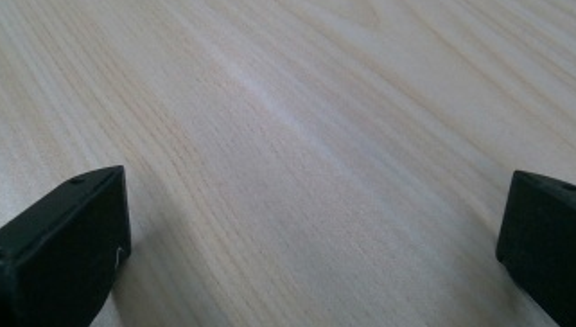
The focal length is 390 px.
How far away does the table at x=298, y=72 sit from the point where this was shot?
approx. 0.124 m
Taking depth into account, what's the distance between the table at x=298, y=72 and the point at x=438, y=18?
approx. 0.055 m
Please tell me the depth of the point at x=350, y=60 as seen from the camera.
approx. 0.126 m
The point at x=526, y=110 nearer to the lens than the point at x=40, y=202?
no
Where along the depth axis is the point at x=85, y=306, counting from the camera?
approx. 0.062 m
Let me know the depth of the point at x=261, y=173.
approx. 0.108 m
